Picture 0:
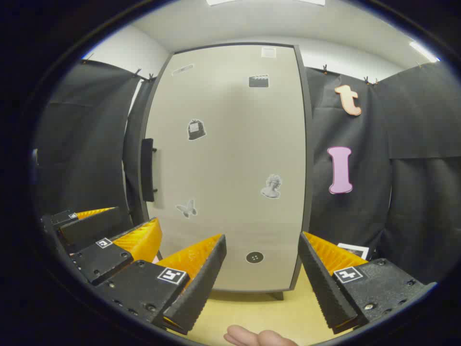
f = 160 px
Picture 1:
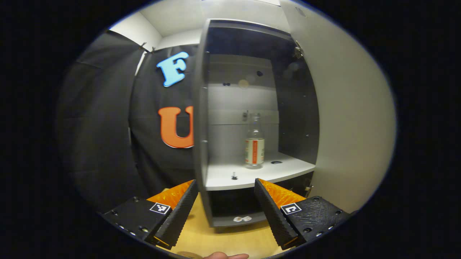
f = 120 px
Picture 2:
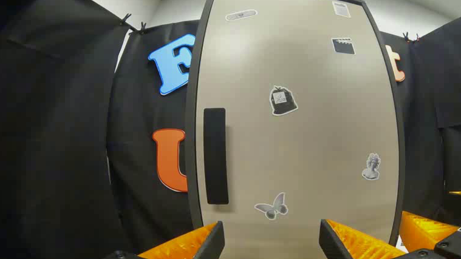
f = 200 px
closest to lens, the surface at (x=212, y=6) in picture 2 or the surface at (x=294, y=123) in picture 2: surface at (x=294, y=123) in picture 2
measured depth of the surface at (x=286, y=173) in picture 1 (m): 0.27
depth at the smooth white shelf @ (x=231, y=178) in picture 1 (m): 0.27
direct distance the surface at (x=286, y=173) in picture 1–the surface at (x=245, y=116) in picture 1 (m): 0.31
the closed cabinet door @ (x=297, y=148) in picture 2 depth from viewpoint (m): 0.24
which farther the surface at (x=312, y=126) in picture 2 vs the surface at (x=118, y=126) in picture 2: surface at (x=118, y=126) in picture 2
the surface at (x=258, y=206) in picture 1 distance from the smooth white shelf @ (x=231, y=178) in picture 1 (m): 0.20
